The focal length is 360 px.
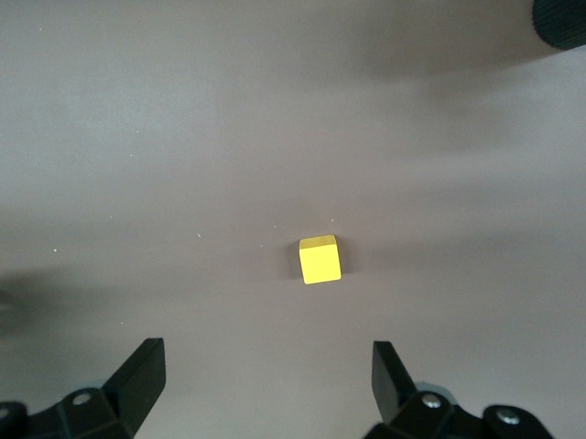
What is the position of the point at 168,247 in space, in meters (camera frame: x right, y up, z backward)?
(-0.185, -0.038, -0.513)

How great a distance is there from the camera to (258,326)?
0.537 m

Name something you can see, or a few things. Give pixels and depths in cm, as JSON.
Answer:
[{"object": "block", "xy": [320, 259], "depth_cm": 45.8}]

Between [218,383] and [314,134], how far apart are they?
41.4 centimetres

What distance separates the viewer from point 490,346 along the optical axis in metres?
0.529

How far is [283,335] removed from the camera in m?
0.538

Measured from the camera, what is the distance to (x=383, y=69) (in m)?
0.447

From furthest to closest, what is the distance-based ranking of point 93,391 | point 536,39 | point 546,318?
point 546,318 > point 536,39 > point 93,391

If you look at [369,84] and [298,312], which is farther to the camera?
[298,312]

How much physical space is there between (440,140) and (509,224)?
15.4cm

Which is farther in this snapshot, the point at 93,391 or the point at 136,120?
the point at 136,120

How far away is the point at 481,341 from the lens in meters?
0.528

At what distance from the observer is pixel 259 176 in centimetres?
48.4

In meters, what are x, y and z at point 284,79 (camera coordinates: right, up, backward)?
(-0.014, 0.182, -0.454)

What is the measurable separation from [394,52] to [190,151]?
0.293m

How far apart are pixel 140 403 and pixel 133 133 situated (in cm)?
42.8

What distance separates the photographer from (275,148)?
0.474 meters

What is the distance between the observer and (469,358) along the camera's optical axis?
0.535 metres
